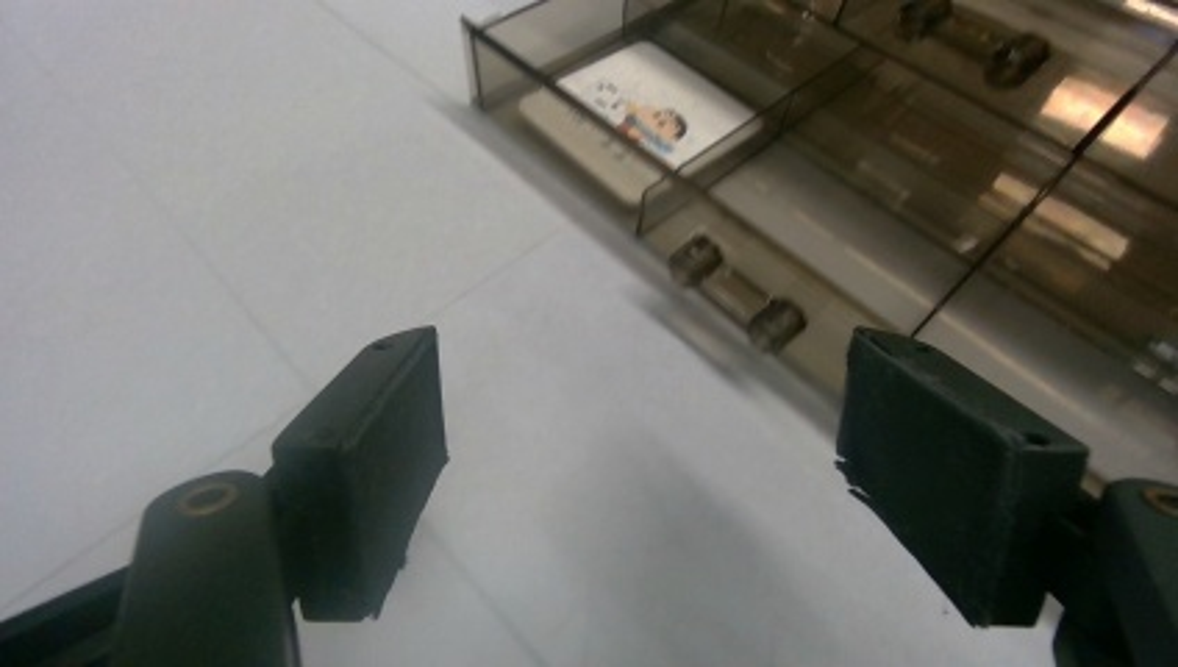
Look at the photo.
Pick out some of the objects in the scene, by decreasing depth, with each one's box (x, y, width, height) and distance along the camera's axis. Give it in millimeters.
white card with cartoon: [558, 42, 195, 128]; 194 mm
transparent brown plastic drawer: [711, 50, 356, 284]; 190 mm
transparent brown plastic drawer: [467, 0, 386, 225]; 167 mm

